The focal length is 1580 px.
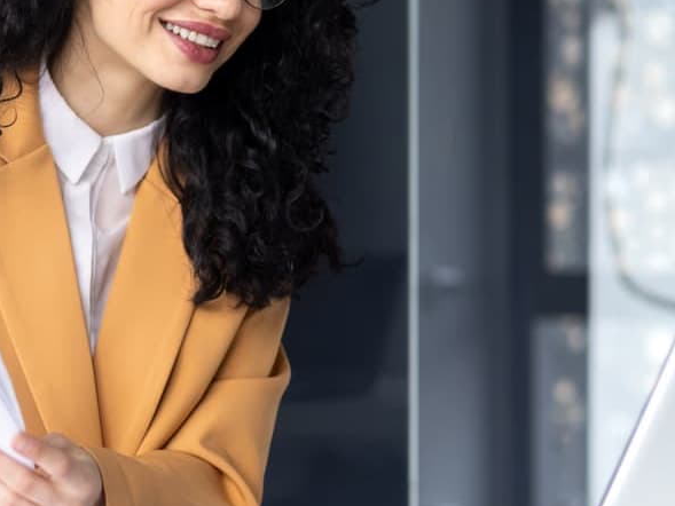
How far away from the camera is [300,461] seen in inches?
128

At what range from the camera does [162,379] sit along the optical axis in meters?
1.72

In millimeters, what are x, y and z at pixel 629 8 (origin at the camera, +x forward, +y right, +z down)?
(3216, 593, -497)

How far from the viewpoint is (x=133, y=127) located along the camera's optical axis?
1899mm

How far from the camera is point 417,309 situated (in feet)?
10.8

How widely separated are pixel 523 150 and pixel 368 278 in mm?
466

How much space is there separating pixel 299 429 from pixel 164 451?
1.62 meters

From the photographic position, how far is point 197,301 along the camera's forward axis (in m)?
1.77

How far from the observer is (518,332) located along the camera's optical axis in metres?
3.42

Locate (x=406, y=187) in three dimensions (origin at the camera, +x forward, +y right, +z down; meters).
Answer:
(3.26, 0.14, -0.14)

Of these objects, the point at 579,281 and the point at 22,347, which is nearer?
the point at 22,347

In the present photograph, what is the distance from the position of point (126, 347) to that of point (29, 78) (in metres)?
0.35

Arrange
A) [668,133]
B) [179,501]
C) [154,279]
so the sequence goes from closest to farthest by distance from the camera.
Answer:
1. [179,501]
2. [154,279]
3. [668,133]

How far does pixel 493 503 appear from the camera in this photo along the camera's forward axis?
11.2 feet

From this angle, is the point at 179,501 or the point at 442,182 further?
the point at 442,182

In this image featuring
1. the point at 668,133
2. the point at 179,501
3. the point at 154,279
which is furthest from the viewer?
the point at 668,133

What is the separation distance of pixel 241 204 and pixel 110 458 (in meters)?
0.53

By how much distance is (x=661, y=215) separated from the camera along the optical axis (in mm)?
3144

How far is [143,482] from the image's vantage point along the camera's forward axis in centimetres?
143

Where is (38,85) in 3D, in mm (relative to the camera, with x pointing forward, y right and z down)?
(1848, -353, -198)

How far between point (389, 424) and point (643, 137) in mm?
777

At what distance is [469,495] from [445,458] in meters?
0.10

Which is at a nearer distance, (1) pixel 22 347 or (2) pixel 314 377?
(1) pixel 22 347
